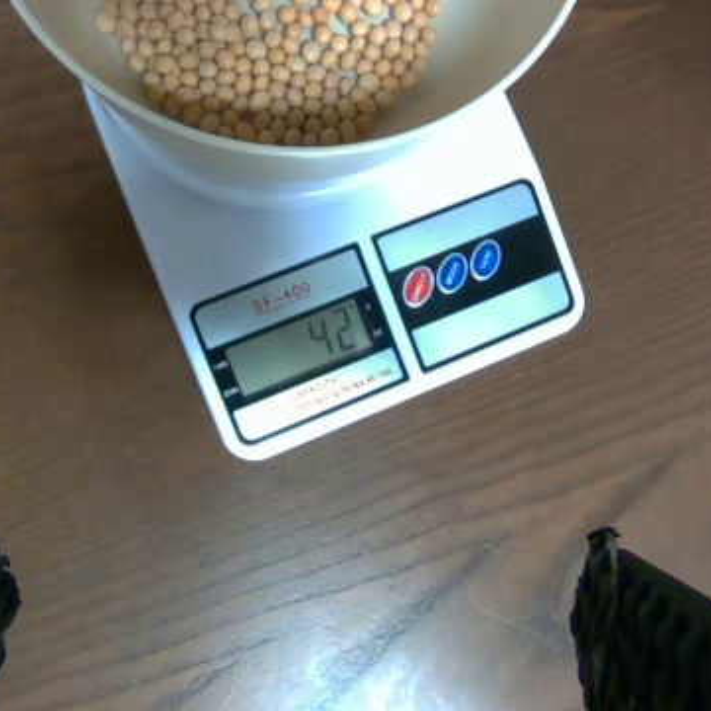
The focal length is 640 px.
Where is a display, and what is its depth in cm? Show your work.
Pixel: (322, 338)
Opposite edges: (236, 374), (362, 324)
Size in pixels = √((362 - 236)² + (374 - 324)²) = 136 px
Real size ≈ 5.1 cm
Depth = focal length × real size / size in pixels = 640 × 5.1 / 136 = 24.0 cm
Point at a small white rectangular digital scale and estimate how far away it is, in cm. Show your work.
Pixel: (348, 297)
Opposite edges: (160, 281), (523, 137)
Size in pixels = √((523 - 160)² + (281 - 137)²) = 391 px
Real size ≈ 15.0 cm
Depth = focal length × real size / size in pixels = 640 × 15.0 / 391 = 24.6 cm
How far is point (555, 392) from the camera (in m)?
0.26
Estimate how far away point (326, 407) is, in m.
0.24
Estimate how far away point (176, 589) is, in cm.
24.3
